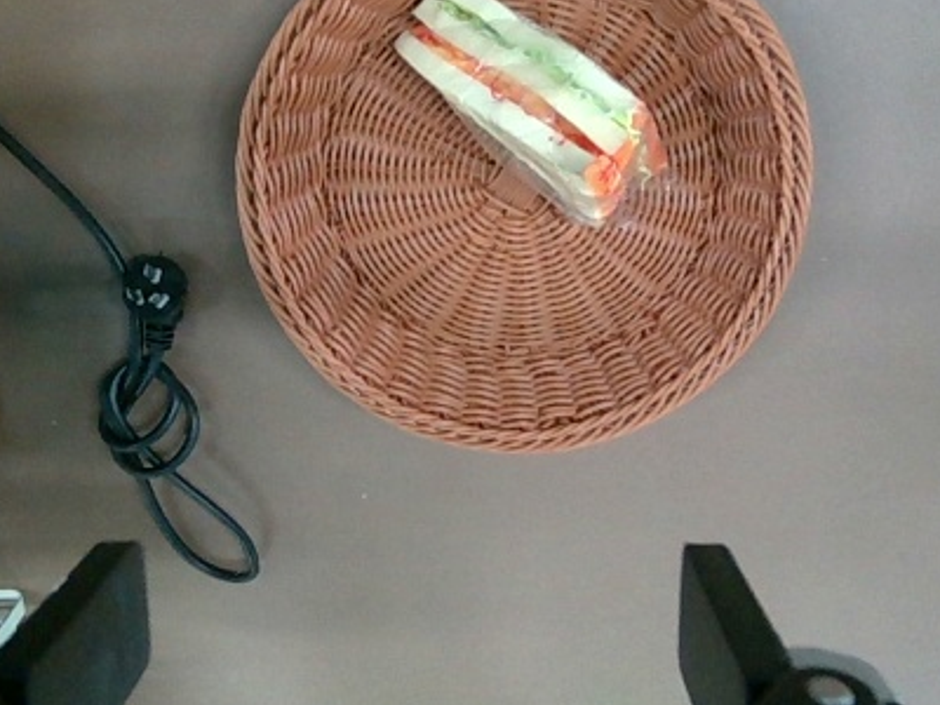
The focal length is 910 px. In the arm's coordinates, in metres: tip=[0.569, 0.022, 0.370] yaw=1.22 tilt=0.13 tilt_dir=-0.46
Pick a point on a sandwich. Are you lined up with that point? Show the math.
Sandwich: at (529, 104)
Spot straight below the gripper: (470, 174)
Offset right in the image ~ 0.029 m
Offset up in the image ~ 0.049 m
Image right, in the arm's axes = (cos(yaw), sin(yaw)) = (cos(1.22), sin(1.22)) = (0.344, 0.939)
Image up, in the arm's axes = (-sin(yaw), cos(yaw)) = (-0.939, 0.344)
Move = offset right * image right + offset up * image up = 0.029 * (0.344, 0.939) + 0.049 * (-0.939, 0.344) = (-0.036, 0.044) m
New position = tip + move = (0.569, 0.022) + (-0.036, 0.044) = (0.533, 0.066) m
Distance to move = sqrt((-0.036)**2 + 0.044**2) = 0.057 m
Lined up (within 0.02 m)? 0.057 >= 0.02, so no
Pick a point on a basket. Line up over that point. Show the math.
Basket: at (435, 301)
Spot straight below the gripper: (470, 174)
Offset right in the image ~ -0.022 m
Offset up in the image ~ -0.075 m
Image right, in the arm's axes = (cos(yaw), sin(yaw)) = (cos(1.22), sin(1.22)) = (0.344, 0.939)
Image up, in the arm's axes = (-sin(yaw), cos(yaw)) = (-0.939, 0.344)
Move = offset right * image right + offset up * image up = -0.022 * (0.344, 0.939) + (-0.075) * (-0.939, 0.344) = (0.063, -0.046) m
New position = tip + move = (0.569, 0.022) + (0.063, -0.046) = (0.632, -0.024) m
Distance to move = sqrt(0.063**2 + (-0.046)**2) = 0.078 m
Lined up before moving (within 0.02 m)? 0.078 >= 0.02, so no
